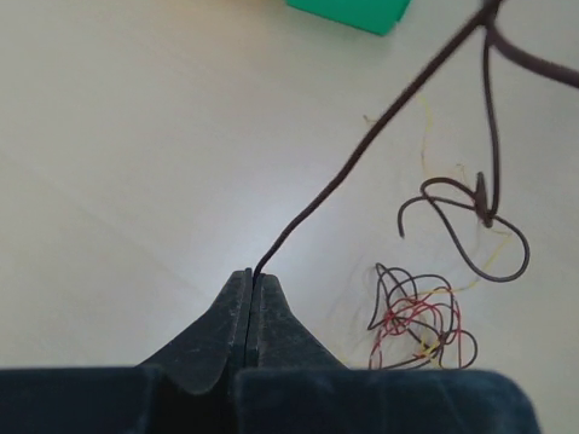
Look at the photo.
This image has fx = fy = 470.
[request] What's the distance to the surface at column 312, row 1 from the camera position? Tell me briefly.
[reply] I'd say 44.1 centimetres.
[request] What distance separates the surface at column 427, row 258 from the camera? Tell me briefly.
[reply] It's about 36.2 centimetres away.
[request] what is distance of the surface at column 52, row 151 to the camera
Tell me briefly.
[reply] About 33.3 centimetres.
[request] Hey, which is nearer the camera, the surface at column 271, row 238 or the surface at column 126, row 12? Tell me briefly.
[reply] The closer one is the surface at column 271, row 238.
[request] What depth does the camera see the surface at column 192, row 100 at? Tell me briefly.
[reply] 38.0 centimetres, roughly.
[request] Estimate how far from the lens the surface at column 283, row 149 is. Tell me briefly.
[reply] Its depth is about 37.7 centimetres.
